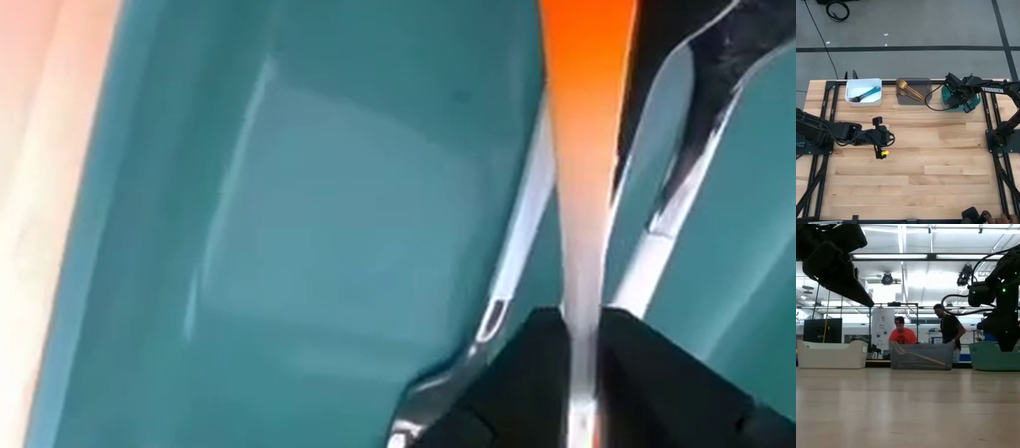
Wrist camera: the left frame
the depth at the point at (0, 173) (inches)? I'd estimate 5.2 inches.
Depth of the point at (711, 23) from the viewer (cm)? 11.9 centimetres, roughly.
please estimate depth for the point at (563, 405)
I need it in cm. I'd estimate 7.4 centimetres.
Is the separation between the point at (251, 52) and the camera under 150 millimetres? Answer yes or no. Yes.
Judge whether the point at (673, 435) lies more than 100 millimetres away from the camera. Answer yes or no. No.
